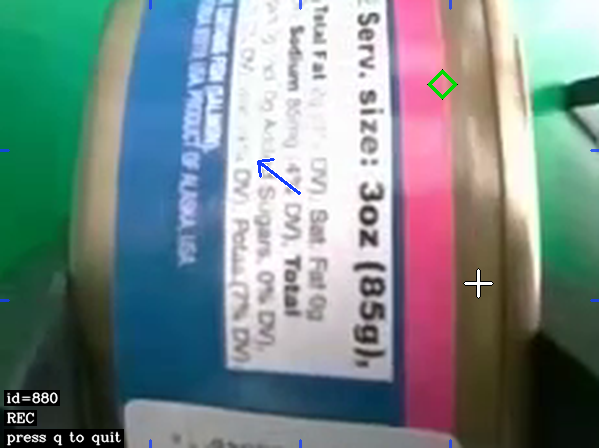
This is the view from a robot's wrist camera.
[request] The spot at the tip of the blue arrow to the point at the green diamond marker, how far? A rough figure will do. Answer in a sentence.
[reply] Going straight from the spot at the tip of the blue arrow to the point at the green diamond marker covers 2 centimeters.
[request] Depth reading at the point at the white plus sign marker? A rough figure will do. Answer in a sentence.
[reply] The camera is separated from the point at the white plus sign marker by 8 centimeters.
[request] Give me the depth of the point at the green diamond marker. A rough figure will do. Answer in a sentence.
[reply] The point at the green diamond marker has a depth from the camera of 9 centimeters.
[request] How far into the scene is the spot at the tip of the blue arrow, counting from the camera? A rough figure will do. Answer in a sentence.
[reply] In camera coordinates, the spot at the tip of the blue arrow has a depth of 9 centimeters.
